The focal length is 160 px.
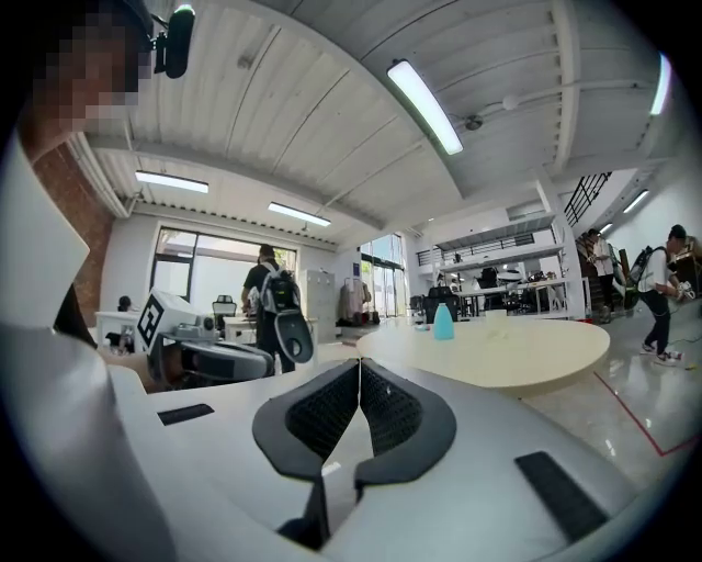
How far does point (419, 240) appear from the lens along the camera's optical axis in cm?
587.8

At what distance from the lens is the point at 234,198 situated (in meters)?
2.549

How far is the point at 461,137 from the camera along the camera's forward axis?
5.013 ft

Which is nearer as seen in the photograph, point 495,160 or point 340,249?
point 495,160

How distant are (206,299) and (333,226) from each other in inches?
141.96

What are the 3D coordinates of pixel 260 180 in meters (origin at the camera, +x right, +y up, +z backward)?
(-1.458, 1.442, -2.032)

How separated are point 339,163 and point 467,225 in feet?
19.488

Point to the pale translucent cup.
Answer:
(496, 318)

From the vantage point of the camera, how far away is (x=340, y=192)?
2.621 m

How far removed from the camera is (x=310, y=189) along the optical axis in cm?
260.7

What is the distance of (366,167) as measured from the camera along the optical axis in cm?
218.2

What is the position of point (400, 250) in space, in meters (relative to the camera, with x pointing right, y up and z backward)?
(1.541, 0.979, -5.876)

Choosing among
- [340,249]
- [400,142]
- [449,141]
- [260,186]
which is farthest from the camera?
[340,249]

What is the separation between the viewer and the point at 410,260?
5.750 m

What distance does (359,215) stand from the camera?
3.406 metres

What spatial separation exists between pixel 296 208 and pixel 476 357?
3.639 m

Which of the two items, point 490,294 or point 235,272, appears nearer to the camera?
point 490,294

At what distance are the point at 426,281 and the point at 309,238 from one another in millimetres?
4393
